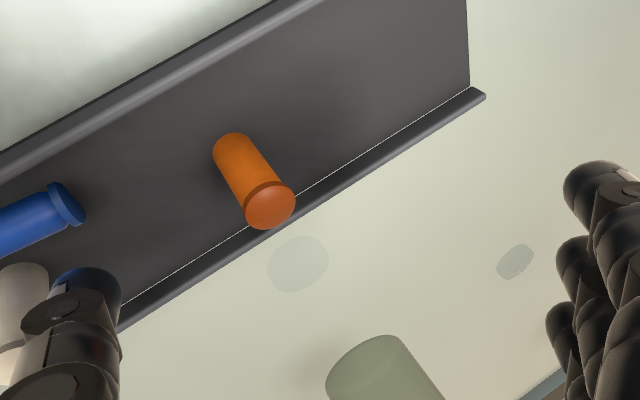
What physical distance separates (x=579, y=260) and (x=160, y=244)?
16.6 cm

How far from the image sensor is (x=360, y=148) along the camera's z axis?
22.6cm

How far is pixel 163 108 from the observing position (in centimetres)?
16.5

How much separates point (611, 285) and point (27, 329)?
0.13 metres

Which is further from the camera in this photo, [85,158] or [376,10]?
[376,10]

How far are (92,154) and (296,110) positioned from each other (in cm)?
8.4

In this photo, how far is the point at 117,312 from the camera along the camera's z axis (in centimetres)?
12.8

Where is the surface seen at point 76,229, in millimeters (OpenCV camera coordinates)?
(-99, 12, 176)

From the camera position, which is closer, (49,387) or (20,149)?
(49,387)

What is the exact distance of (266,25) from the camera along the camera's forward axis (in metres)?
0.15

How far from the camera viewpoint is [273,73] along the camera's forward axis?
178 mm

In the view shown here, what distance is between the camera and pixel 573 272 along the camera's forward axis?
0.383 ft

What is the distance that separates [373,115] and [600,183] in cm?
12.5

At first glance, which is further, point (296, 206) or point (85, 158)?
point (296, 206)

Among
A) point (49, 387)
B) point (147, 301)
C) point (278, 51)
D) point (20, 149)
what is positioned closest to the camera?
point (49, 387)

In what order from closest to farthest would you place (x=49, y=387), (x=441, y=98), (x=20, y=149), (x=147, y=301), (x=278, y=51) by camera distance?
(x=49, y=387) → (x=20, y=149) → (x=278, y=51) → (x=147, y=301) → (x=441, y=98)

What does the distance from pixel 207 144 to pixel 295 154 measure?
0.04 m

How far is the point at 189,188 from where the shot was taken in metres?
0.19

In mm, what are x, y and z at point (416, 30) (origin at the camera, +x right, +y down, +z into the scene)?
(44, -78, 199)

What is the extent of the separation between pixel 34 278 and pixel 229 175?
8.6 centimetres

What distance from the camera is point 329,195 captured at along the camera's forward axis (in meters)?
0.22

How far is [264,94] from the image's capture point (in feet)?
0.59

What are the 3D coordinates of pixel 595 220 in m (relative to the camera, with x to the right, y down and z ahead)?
(0.063, 0.005, 0.099)
